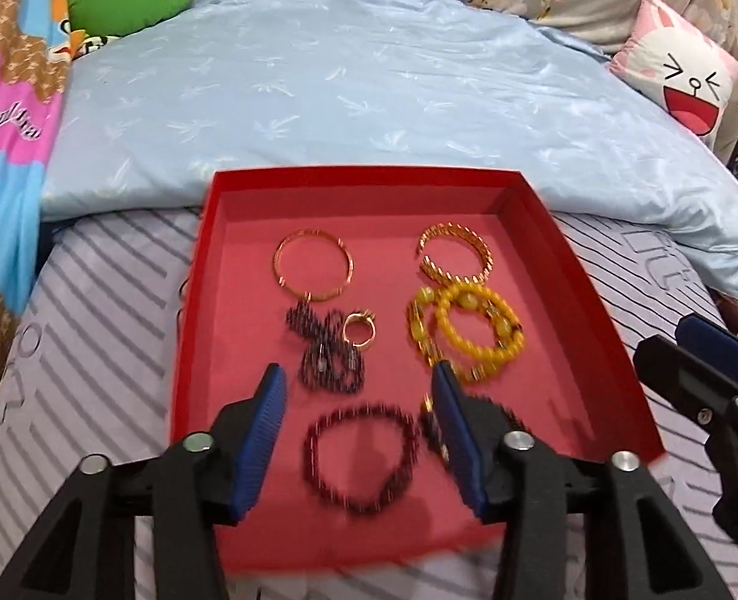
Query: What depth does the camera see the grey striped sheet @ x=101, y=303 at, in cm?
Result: The grey striped sheet @ x=101, y=303 has a depth from the camera of 21.3 centimetres.
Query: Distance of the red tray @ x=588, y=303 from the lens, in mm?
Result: The red tray @ x=588, y=303 has a depth from the camera of 210 millimetres.
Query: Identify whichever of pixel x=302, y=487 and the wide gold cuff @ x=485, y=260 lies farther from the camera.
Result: Measured from the camera, the farther of pixel x=302, y=487 and the wide gold cuff @ x=485, y=260 is the wide gold cuff @ x=485, y=260.
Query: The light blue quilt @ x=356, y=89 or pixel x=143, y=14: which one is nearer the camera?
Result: Of the light blue quilt @ x=356, y=89 and pixel x=143, y=14, the shallower in depth is the light blue quilt @ x=356, y=89.
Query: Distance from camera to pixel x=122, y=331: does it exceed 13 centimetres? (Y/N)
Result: Y
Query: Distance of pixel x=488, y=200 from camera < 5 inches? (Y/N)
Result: N
